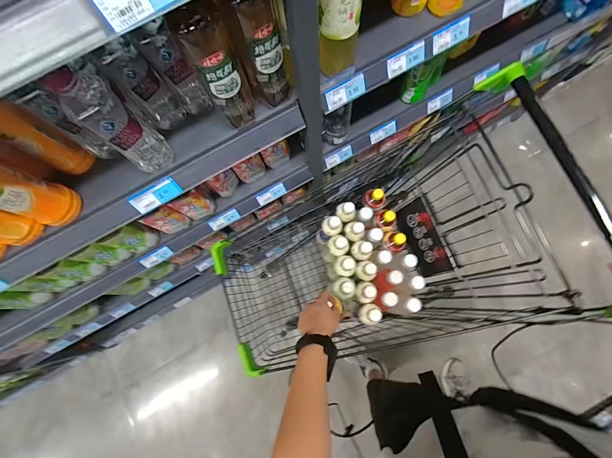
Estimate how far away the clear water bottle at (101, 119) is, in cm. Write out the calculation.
Edges: (58, 68), (160, 170)
Real size ≈ 19.8 cm
Size in pixels = √((160 − 58)² + (170 − 68)²) = 144 px
Focal length ≈ 280 px
Distance from the camera = focal length × real size ÷ size in pixels = 280 × 19.8 ÷ 144 = 38.5 cm
